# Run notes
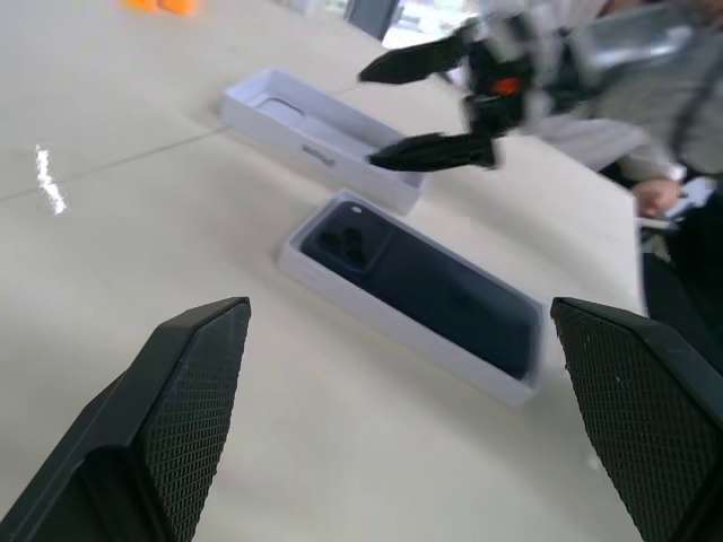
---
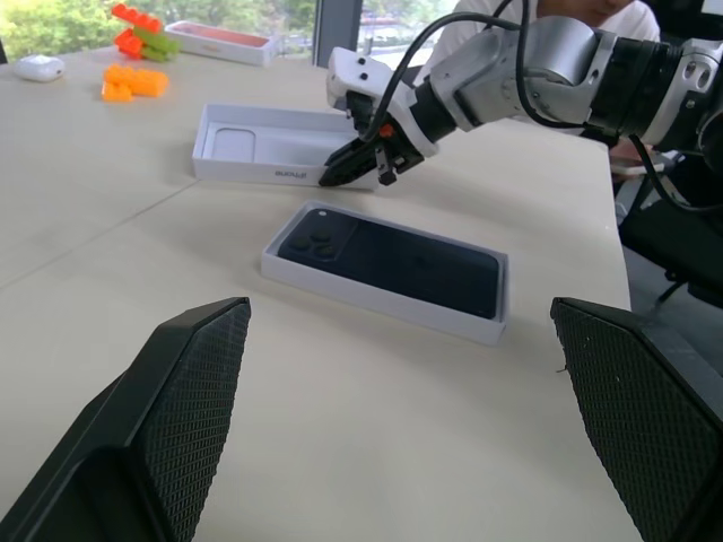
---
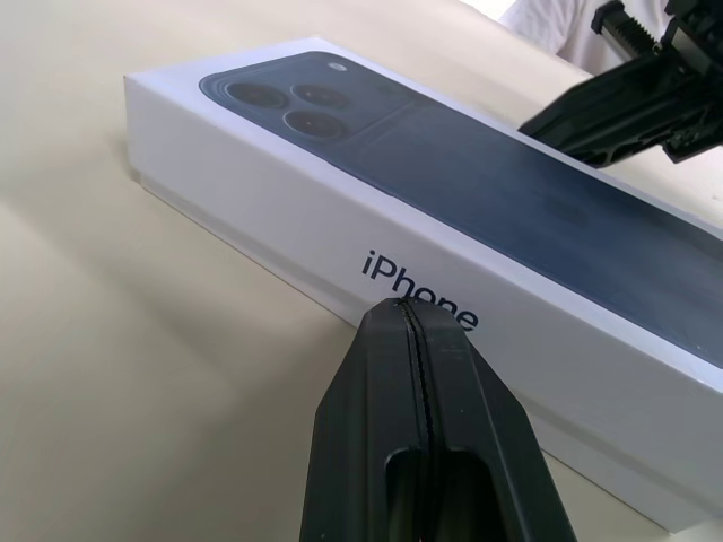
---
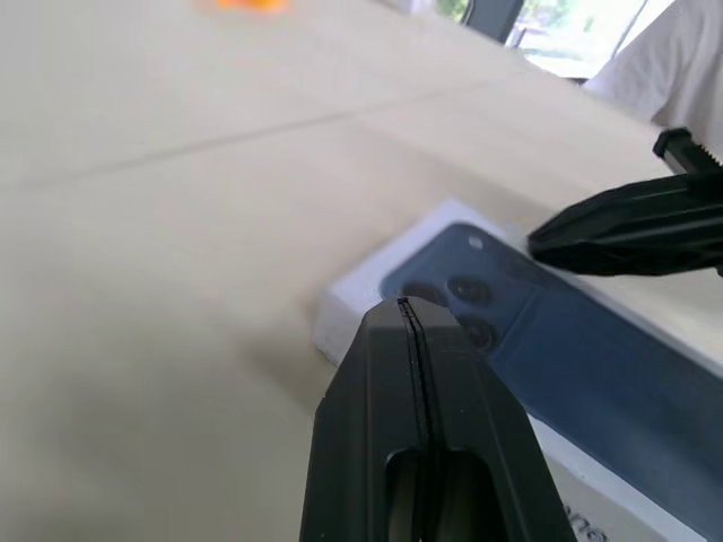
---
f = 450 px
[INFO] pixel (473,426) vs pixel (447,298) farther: pixel (447,298)
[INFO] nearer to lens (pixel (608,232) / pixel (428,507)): pixel (428,507)
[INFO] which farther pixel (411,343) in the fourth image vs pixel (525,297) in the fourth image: pixel (525,297) in the fourth image
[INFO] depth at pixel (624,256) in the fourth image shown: 167 millimeters
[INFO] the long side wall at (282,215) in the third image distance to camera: 105 millimeters
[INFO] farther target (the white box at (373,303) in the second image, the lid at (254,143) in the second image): the lid
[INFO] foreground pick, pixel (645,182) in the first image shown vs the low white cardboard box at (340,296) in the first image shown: the low white cardboard box at (340,296) in the first image shown
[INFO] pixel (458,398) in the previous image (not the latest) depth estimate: 63 millimeters
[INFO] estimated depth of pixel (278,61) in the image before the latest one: 144 millimeters
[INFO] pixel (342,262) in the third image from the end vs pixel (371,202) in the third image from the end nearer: pixel (342,262) in the third image from the end
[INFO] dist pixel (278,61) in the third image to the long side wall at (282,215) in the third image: 68 millimeters
